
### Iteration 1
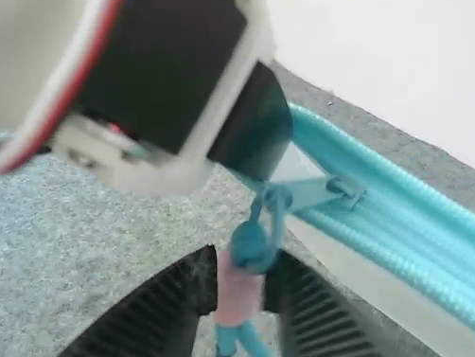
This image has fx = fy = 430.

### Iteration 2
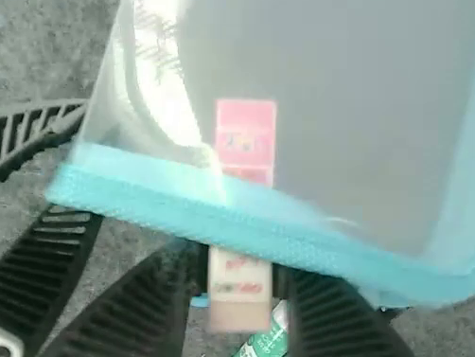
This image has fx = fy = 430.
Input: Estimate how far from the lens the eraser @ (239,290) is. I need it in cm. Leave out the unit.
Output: 11.8
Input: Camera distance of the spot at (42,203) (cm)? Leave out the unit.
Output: 22.6
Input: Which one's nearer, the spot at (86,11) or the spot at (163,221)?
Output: spot at (163,221)
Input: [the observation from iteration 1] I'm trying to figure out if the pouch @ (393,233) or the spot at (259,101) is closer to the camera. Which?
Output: spot at (259,101)
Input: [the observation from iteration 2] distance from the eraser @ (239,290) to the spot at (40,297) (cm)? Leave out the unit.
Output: 5.6
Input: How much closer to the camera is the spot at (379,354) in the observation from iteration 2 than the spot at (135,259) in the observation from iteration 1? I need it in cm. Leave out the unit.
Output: 25.7
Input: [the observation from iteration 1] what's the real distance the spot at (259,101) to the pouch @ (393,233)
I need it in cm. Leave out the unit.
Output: 6.8
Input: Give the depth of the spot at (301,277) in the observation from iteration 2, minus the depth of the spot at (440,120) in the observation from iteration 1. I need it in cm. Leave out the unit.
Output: -35.0
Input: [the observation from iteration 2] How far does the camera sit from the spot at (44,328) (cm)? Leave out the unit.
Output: 12.1
